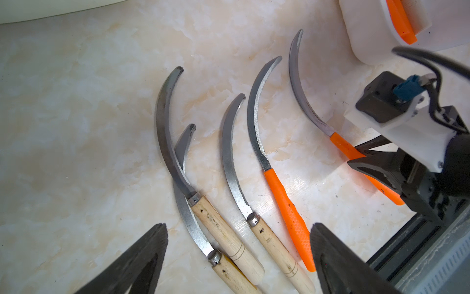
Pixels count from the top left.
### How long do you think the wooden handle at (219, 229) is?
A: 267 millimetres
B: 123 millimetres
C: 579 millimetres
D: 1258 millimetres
B: 123 millimetres

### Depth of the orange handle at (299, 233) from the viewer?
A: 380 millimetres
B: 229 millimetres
B: 229 millimetres

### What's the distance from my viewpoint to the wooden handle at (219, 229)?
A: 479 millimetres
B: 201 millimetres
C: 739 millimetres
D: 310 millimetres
B: 201 millimetres

